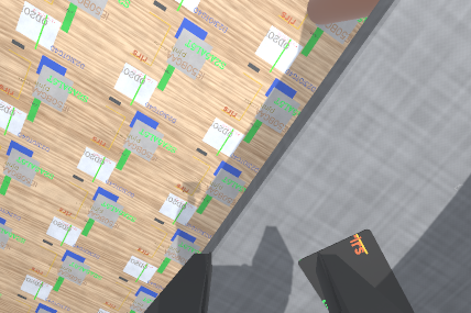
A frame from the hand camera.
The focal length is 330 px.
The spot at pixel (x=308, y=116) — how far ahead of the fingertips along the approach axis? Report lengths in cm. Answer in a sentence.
The gripper's remaining advance to be level with the spot at pixel (x=308, y=116) is 9.1 centimeters.
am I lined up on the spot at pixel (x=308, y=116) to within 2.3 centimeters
No.
